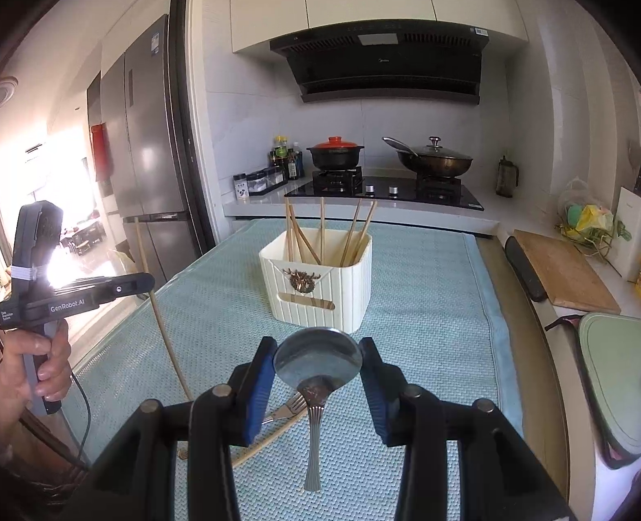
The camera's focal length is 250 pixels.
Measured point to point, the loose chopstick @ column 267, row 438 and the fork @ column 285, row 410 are forty-six millimetres apart.
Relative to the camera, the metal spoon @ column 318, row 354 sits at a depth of one hundred eight millimetres.
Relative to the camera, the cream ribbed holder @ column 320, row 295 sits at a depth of three hundred fifty-six millimetres.
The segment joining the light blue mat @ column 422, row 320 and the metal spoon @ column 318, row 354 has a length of three hundred twenty-seven millimetres.
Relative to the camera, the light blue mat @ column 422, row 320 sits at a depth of three hundred eighty-two millimetres.
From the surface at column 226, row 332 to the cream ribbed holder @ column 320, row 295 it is one hundred eighty-five millimetres.
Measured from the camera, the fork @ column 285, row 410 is two hundred sixty-eight millimetres away.
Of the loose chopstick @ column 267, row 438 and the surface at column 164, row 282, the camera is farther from the surface at column 164, row 282.
